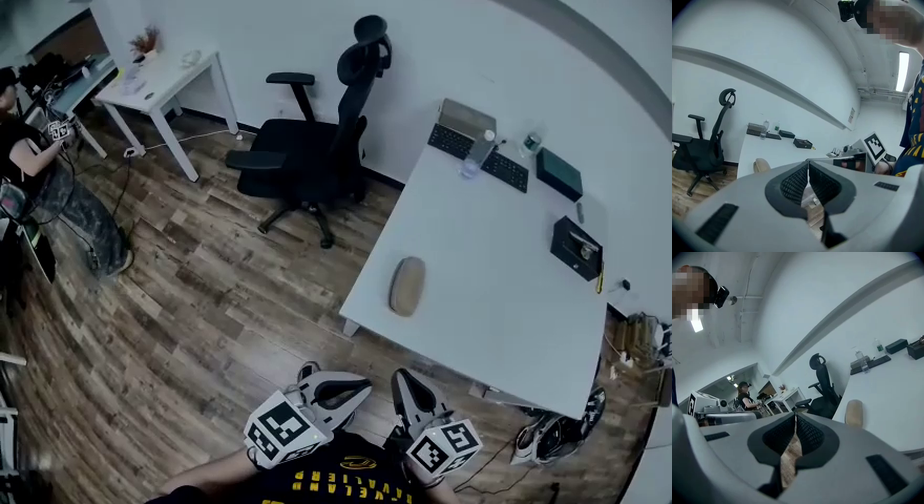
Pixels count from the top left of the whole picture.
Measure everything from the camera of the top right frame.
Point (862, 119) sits 96.8 inches from the camera.
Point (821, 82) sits 48.8 inches from the camera.
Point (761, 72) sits 30.4 inches from the camera.
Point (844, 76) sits 60.5 inches from the camera.
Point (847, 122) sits 87.6 inches from the camera.
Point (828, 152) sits 90.7 inches from the camera.
